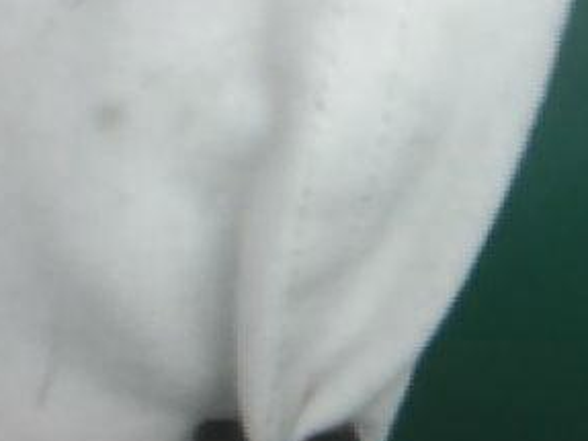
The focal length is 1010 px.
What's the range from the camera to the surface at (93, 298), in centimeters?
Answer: ~10 cm
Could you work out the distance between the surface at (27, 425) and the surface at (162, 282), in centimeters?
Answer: ~2 cm
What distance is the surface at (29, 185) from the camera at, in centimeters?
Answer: ~9 cm
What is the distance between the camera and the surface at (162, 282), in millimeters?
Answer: ~96 mm
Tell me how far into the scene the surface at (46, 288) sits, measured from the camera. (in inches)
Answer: ~4 in
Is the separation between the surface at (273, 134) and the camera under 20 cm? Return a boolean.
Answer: true
